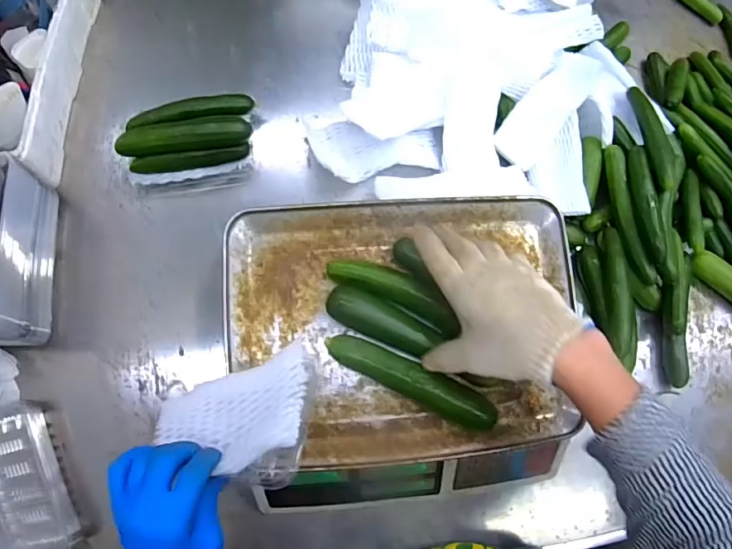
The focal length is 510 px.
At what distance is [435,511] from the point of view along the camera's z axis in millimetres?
527

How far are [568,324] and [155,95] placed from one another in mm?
595

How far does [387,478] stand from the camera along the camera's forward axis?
1.587 ft

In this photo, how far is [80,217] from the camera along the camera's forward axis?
1.947 ft

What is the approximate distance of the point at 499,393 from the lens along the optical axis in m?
0.451

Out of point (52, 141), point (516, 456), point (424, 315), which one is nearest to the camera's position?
point (424, 315)

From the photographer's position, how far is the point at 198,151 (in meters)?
0.553

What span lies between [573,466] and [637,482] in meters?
0.262

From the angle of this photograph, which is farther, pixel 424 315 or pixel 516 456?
pixel 516 456

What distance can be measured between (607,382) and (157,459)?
1.066ft

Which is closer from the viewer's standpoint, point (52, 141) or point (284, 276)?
point (284, 276)

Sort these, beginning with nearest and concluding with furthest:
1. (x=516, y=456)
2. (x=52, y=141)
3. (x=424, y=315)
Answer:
(x=424, y=315) → (x=516, y=456) → (x=52, y=141)

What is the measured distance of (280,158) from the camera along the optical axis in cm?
60.8

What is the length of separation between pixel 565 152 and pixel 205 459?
0.506 metres

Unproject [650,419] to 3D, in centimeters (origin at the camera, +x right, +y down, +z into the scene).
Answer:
(20.1, 10.6, 31.2)

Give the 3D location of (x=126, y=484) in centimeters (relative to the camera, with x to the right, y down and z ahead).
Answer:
(-17.6, 15.2, 31.6)

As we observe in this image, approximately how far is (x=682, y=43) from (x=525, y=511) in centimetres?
80.9

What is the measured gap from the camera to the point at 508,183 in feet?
1.847

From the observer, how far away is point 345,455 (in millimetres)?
434

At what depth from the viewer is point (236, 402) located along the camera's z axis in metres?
0.380

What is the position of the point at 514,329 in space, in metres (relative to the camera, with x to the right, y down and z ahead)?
(0.107, 0.040, 0.358)

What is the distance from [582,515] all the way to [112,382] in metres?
0.589
